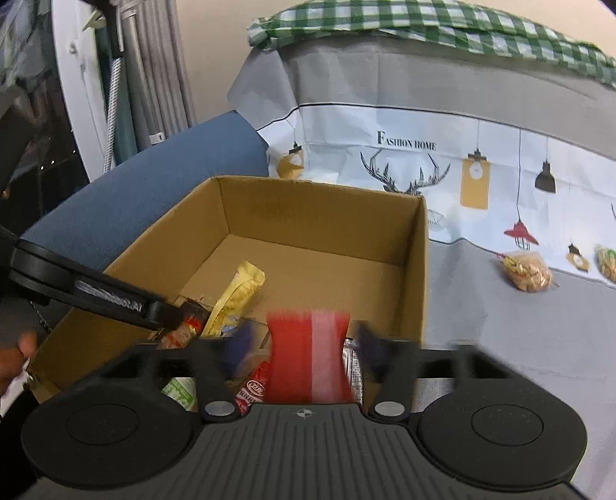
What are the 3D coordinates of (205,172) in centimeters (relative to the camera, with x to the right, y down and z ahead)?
(-15.3, -13.0, 41.0)

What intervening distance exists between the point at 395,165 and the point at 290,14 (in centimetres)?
41.7

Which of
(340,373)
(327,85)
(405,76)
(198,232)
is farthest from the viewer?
(327,85)

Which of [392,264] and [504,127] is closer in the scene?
[392,264]

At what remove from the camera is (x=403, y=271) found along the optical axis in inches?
13.56

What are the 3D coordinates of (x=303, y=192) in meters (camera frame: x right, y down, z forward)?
(-0.002, -0.078, 0.341)

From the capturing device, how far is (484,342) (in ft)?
0.928

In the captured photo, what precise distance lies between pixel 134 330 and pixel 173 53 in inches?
36.82

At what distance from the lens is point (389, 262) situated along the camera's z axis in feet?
1.170

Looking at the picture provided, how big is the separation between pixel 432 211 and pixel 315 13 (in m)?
0.489

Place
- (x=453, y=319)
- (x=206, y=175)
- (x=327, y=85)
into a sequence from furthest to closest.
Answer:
(x=327, y=85) > (x=206, y=175) > (x=453, y=319)

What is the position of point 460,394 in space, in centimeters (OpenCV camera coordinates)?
(3.8, 3.4, 5.8)

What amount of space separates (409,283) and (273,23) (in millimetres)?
593

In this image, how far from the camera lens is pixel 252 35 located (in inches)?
18.79

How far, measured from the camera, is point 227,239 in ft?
1.389

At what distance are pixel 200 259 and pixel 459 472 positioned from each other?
0.386 meters

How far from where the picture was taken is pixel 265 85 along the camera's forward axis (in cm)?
54.0

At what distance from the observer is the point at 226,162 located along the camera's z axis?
0.451m

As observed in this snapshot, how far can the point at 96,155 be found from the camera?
0.811 m

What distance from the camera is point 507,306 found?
12.37 inches

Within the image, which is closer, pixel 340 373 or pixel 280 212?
pixel 340 373

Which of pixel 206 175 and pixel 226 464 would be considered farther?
pixel 206 175

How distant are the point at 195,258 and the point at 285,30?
496mm
